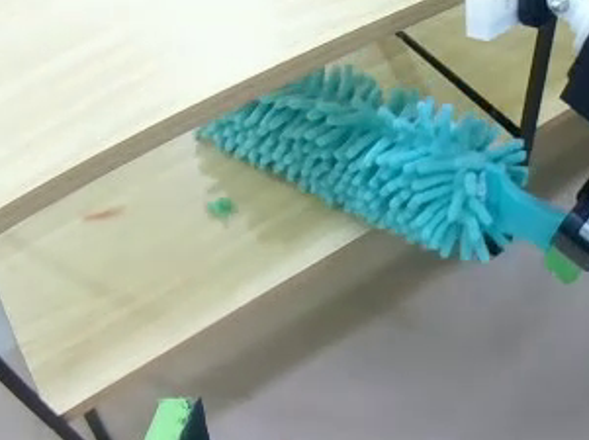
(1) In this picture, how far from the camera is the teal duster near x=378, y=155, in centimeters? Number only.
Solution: 43.6
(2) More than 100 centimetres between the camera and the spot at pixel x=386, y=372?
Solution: no
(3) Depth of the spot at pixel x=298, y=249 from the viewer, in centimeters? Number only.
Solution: 50.0
